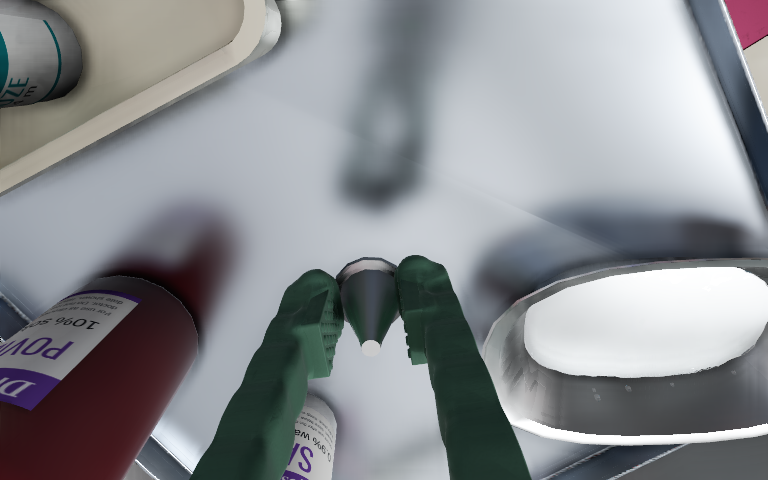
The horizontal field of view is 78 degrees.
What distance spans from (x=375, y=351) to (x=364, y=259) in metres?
0.041

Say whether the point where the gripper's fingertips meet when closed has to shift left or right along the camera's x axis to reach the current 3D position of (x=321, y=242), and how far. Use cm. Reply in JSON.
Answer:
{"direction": "left", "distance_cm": 2.7}

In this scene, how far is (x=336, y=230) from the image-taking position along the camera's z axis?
0.246m

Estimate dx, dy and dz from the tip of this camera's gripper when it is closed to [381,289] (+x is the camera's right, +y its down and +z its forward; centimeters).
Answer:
(0.5, -0.3, -0.4)

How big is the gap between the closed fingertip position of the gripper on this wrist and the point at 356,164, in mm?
86

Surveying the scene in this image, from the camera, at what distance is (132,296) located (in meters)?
0.232

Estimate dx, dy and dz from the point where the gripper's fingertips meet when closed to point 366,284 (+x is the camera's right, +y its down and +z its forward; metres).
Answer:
(-0.001, -0.005, -0.003)

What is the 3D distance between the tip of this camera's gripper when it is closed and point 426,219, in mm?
84

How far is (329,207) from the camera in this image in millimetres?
242

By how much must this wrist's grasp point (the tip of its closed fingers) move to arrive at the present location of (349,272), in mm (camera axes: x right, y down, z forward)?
(-8, -9, 5)

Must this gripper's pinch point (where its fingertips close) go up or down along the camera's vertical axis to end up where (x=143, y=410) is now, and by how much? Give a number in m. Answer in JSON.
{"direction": "down", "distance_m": 0.052}

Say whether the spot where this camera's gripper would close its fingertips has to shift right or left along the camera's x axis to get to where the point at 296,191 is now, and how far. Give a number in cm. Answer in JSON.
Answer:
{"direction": "left", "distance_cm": 3.9}

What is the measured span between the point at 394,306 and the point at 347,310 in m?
0.017

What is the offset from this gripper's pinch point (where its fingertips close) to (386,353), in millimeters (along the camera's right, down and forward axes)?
(7, 45, 100)

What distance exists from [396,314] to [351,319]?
1.06 inches

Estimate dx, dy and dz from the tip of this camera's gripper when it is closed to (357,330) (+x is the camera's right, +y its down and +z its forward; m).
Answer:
(-0.003, 0.009, -0.017)

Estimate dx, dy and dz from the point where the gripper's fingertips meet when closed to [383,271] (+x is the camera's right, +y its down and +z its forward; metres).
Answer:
(0.005, -0.009, 0.005)

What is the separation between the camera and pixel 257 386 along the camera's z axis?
0.364 ft

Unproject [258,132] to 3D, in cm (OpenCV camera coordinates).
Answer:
(-6.1, -5.2, 22.8)

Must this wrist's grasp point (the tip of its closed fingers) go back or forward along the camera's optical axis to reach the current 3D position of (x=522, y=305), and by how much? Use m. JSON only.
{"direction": "forward", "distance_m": 0.048}
